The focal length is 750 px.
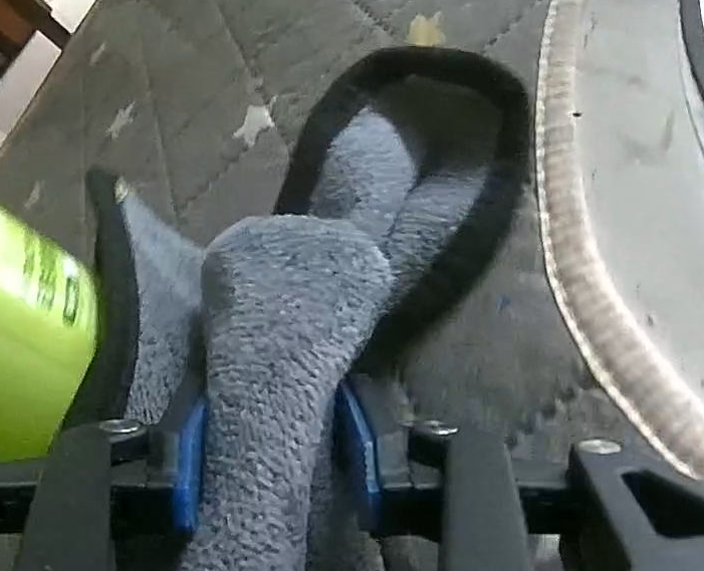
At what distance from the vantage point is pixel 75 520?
2.75 inches

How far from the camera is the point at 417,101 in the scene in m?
0.189

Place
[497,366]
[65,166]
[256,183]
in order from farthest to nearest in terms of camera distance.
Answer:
[65,166]
[256,183]
[497,366]

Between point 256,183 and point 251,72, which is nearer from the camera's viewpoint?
point 256,183

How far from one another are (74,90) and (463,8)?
303 millimetres

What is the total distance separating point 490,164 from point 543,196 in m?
0.015

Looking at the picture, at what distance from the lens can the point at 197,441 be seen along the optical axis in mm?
104

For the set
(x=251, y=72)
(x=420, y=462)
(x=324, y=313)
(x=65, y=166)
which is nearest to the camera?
(x=420, y=462)

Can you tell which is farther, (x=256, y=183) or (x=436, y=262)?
(x=256, y=183)

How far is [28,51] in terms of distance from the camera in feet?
10.903

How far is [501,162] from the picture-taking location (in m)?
0.173

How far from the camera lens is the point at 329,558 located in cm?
11.3

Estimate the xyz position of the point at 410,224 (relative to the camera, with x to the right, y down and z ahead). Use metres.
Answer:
(0.013, -0.013, 0.161)

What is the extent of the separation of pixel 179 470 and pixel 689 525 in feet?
0.206

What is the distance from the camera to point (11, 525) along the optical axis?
0.269ft

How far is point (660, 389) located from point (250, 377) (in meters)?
0.076

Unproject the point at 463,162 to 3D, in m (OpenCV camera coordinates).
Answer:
(0.026, -0.028, 0.171)

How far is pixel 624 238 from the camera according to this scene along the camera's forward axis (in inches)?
6.08

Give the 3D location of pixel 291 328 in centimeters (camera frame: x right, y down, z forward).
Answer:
(-1.0, 0.7, 12.3)

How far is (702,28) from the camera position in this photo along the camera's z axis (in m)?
0.166

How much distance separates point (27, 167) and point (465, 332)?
0.351m

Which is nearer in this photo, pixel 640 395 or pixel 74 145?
pixel 640 395

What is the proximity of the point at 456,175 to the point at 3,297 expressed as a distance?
4.00 inches
